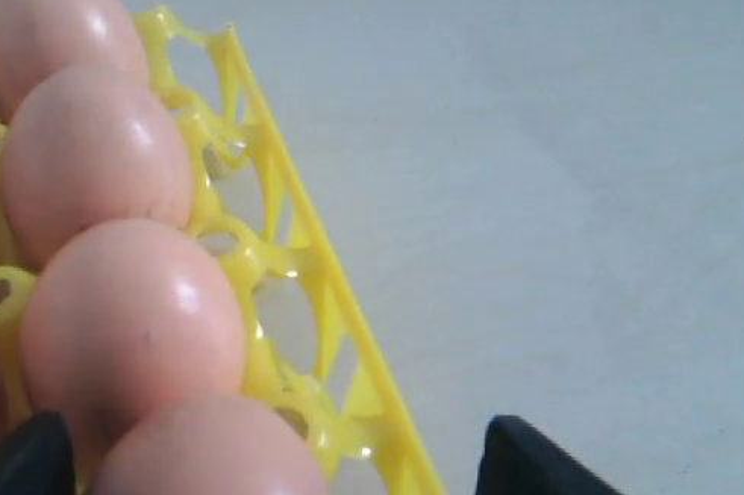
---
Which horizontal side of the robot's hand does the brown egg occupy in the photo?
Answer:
left
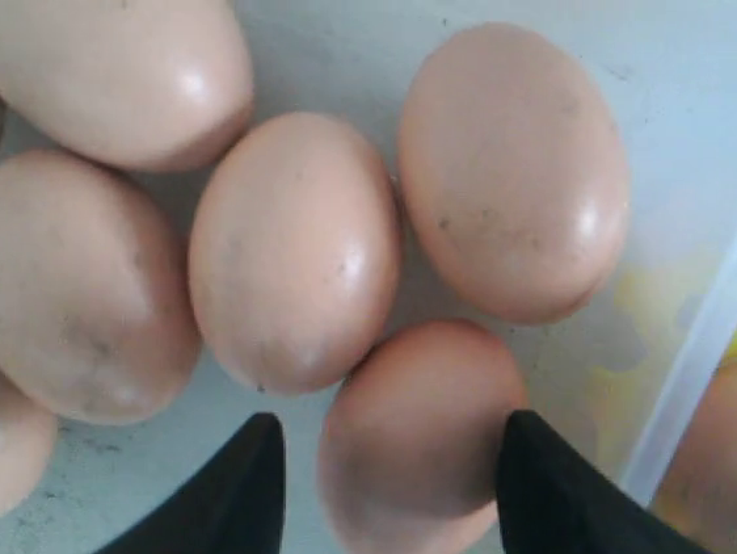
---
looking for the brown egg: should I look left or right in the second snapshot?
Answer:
right
